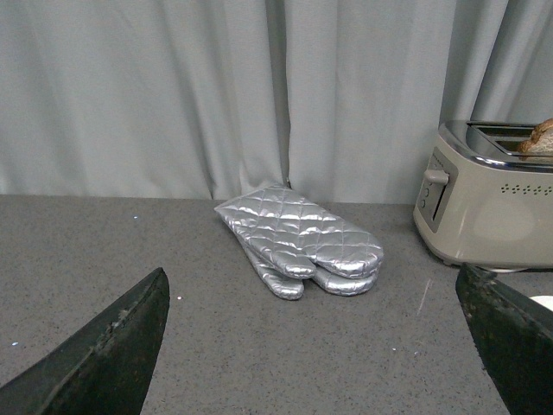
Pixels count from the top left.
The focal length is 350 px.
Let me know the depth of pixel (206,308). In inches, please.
It's 17.9 in away.
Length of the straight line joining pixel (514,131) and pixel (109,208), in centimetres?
Somewhere around 71.4 cm.
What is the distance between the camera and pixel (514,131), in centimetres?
About 54.3 cm.
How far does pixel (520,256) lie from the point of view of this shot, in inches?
About 19.7 in from the camera.
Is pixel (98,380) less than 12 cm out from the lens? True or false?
True.
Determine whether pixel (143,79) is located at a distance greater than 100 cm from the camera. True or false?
False.
